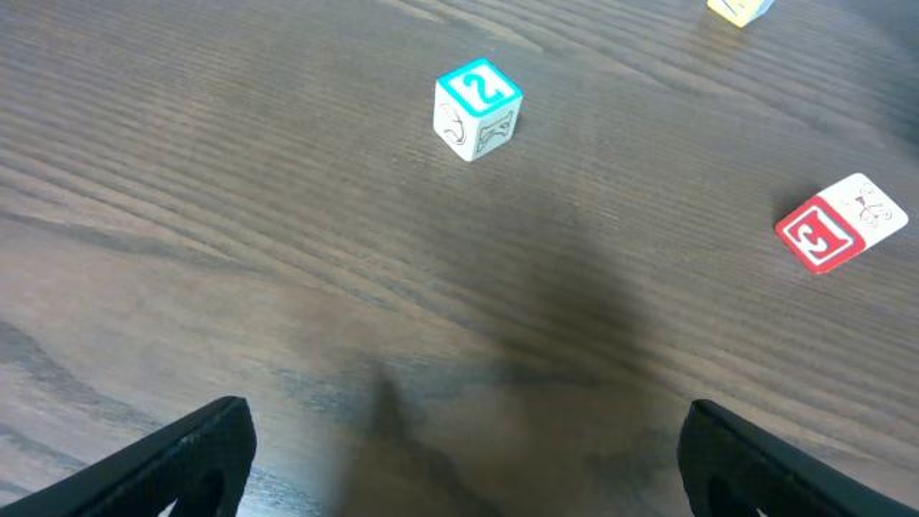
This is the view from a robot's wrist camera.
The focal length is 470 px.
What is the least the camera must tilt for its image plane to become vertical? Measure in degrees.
62
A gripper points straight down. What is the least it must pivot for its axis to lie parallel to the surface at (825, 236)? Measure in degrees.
1
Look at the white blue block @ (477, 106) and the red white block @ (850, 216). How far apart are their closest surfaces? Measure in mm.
134
